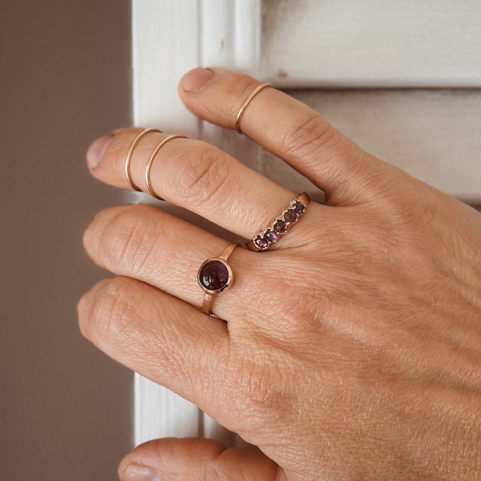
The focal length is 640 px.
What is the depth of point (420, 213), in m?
0.18
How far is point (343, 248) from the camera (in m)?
0.17
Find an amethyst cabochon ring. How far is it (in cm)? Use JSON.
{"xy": [215, 277], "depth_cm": 16.1}
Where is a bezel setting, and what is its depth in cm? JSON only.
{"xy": [228, 279], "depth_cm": 16.1}
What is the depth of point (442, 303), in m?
0.18
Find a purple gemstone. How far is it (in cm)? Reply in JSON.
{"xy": [213, 275], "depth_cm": 16.2}
